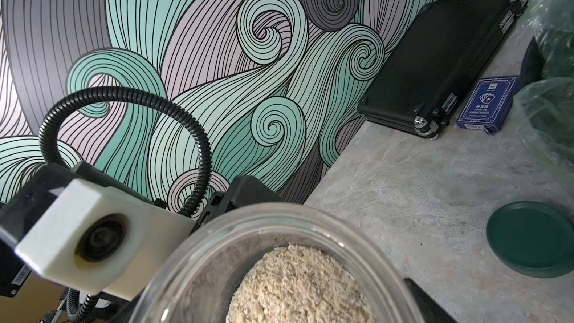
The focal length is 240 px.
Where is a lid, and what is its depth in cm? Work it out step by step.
Location: (533, 238)
Edge pixels: (518, 271), (551, 207)
Span in pixels = sqrt((551 - 518)**2 + (271 - 207)**2) = 72 px
Real span ~ 8.7 cm
Distance = focal length * real span / span in pixels = 240 * 8.7 / 72 = 29.0 cm
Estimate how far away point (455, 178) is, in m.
0.403
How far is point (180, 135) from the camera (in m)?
0.585
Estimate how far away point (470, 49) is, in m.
0.451
